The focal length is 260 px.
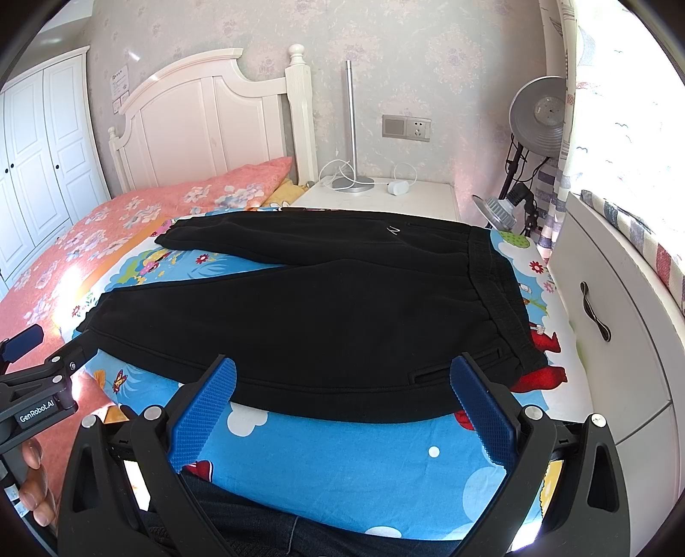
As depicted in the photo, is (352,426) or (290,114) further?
(290,114)

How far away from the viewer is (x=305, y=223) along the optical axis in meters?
0.541

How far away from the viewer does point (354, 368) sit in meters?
0.290

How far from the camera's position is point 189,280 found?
1.466ft

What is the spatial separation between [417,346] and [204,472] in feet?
0.959

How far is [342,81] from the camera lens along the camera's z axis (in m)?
0.721

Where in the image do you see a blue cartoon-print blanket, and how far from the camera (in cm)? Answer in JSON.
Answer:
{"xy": [342, 454], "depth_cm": 22.6}

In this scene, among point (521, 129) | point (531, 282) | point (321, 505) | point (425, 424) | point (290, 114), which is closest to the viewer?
point (321, 505)

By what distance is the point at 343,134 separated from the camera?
0.857 meters

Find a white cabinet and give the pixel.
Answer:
(621, 333)

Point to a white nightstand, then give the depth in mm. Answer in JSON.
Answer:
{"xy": [385, 197], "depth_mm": 773}

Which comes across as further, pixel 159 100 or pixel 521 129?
pixel 159 100

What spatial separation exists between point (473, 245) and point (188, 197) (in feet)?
3.210

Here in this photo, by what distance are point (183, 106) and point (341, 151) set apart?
0.803m

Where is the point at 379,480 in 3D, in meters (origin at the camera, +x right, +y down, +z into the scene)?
(0.034, 0.189, 0.203)

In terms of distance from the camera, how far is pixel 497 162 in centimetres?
75.2

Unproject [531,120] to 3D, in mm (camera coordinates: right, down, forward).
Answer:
(500, -439, 470)

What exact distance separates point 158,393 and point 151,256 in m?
0.460

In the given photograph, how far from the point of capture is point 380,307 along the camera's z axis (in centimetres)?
35.2

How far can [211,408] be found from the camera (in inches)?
3.35
